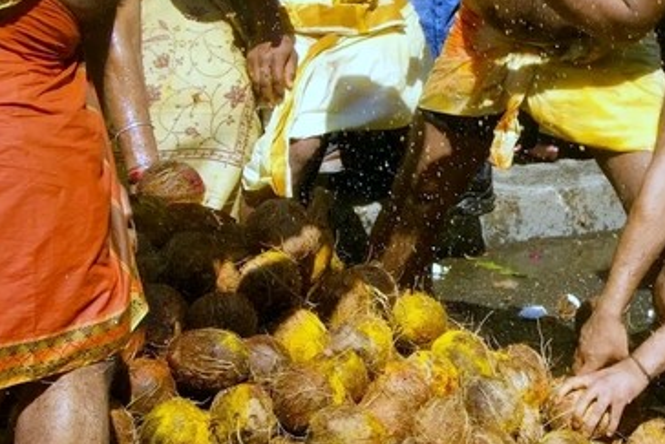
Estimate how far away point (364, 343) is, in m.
5.57
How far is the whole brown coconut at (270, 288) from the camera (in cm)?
569.5
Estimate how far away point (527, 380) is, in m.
5.56
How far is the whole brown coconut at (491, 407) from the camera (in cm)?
538.7
